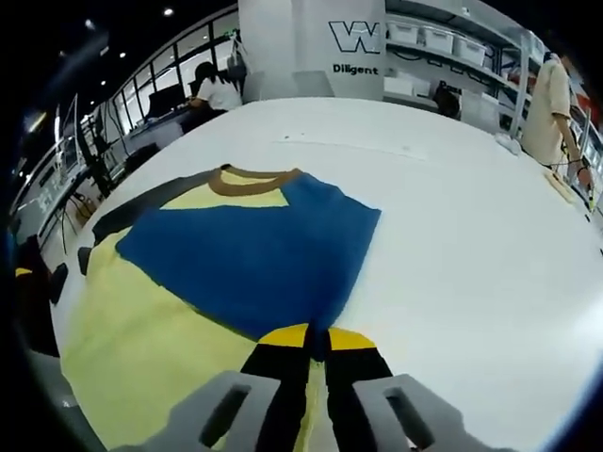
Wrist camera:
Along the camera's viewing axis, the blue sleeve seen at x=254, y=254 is 156 mm out.
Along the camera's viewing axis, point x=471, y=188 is 230 mm out.
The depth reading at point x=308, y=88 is 1442 mm.
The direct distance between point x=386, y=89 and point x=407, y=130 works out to 1483 mm.
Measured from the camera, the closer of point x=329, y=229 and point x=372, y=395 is point x=372, y=395.
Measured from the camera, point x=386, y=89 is 1342 mm away.
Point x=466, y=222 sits 182 mm from the camera.
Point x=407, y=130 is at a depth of 398 mm.
